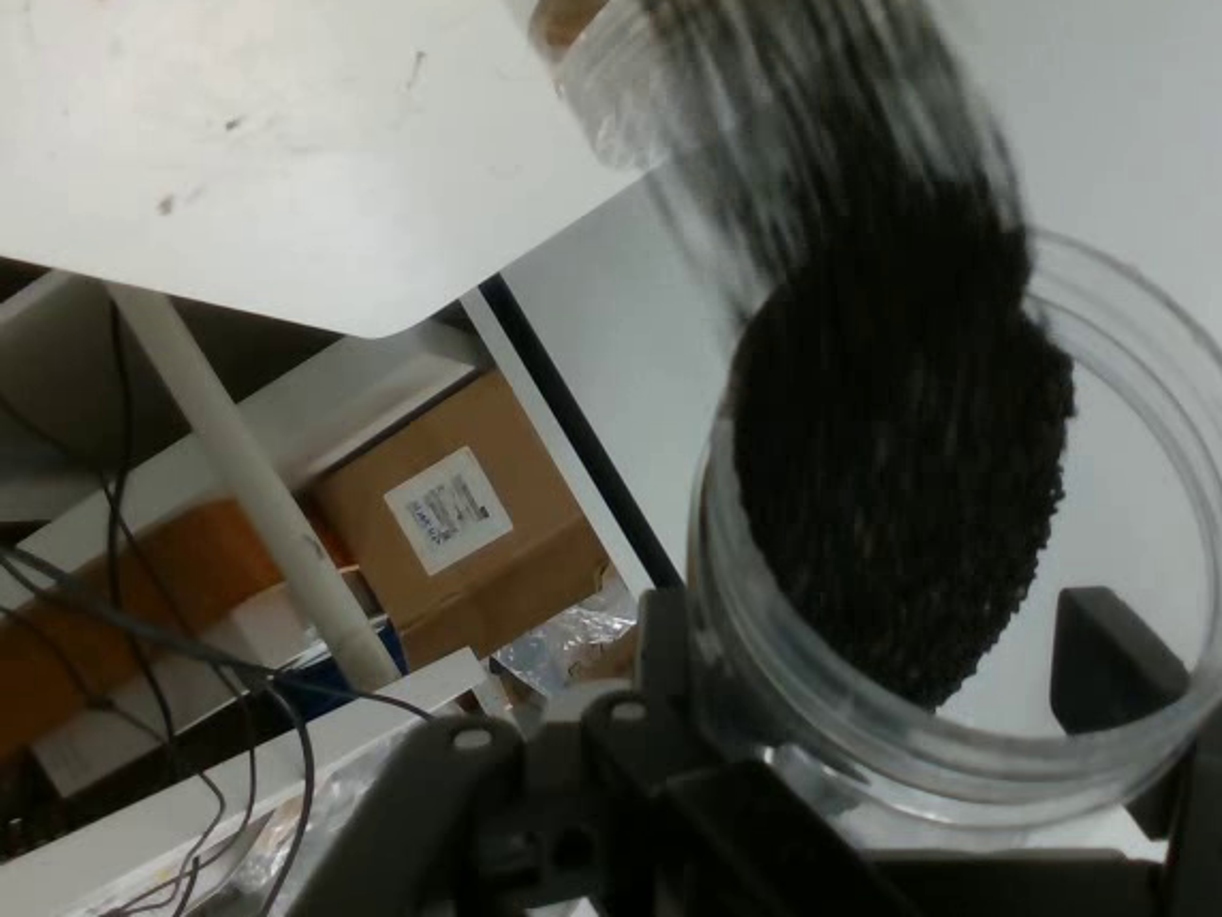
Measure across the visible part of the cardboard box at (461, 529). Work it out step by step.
Actual span ≈ 22.6 cm
Opposite edges: (403, 429), (521, 631)
Apparent span = √((521 - 403)² + (631 - 429)²) = 234 px
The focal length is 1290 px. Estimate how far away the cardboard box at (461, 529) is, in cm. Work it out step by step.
Depth = focal length × actual span / apparent span = 1290 × 22.6 / 234 = 124.6 cm
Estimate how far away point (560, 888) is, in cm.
13.8
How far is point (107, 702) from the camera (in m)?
1.16
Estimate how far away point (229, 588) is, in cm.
111.7
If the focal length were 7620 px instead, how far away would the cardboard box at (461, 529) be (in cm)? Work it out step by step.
Depth = focal length × actual span / apparent span = 7620 × 22.6 / 234 = 735.9 cm
